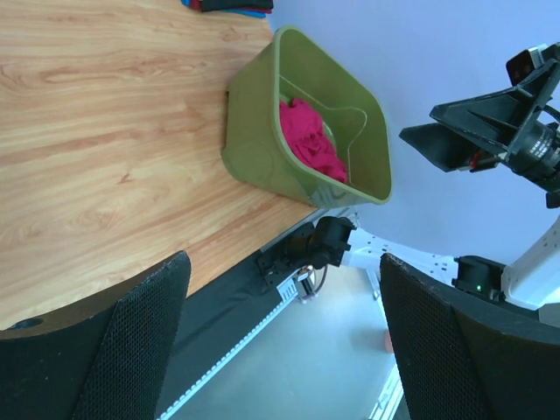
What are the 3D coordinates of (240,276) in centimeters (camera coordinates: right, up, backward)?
(-8.3, -11.5, -61.9)

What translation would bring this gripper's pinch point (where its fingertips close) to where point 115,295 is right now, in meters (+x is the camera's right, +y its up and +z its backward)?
(-0.046, -0.002, 0.056)

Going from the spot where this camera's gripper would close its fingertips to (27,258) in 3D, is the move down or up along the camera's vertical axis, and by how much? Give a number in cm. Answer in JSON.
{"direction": "down", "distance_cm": 3.3}

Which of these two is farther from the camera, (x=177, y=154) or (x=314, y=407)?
(x=314, y=407)

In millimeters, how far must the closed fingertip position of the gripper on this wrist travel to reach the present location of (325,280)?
663

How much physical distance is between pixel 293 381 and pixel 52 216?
504 millimetres

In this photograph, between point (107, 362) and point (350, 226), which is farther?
point (350, 226)

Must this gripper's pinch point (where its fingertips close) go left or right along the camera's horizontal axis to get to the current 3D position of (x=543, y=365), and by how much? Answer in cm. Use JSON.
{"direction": "right", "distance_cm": 4.2}

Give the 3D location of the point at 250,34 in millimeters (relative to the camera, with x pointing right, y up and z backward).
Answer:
(-81, 406, -775)

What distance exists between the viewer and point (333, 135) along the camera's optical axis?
2.940ft

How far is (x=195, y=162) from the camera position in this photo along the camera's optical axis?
1.961 feet

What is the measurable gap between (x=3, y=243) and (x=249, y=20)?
66.7 cm

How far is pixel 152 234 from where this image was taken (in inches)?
20.27

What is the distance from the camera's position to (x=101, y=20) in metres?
0.517

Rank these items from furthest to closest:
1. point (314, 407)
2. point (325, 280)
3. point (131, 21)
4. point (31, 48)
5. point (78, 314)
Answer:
1. point (325, 280)
2. point (314, 407)
3. point (131, 21)
4. point (31, 48)
5. point (78, 314)

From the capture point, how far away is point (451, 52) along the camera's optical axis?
69.1cm

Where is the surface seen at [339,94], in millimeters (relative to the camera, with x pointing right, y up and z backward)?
(125, 274, -789)

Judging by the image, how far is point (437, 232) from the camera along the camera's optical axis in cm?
84.7

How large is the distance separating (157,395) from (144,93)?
53.7cm

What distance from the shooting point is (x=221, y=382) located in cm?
54.6

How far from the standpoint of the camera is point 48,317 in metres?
0.077

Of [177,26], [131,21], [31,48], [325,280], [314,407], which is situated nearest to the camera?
[31,48]

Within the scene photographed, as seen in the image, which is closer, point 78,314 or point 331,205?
point 78,314

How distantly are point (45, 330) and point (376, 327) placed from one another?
3.084 feet

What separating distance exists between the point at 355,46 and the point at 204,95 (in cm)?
39.2

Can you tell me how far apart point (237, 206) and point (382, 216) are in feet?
1.447

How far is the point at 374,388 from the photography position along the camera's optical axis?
0.850m
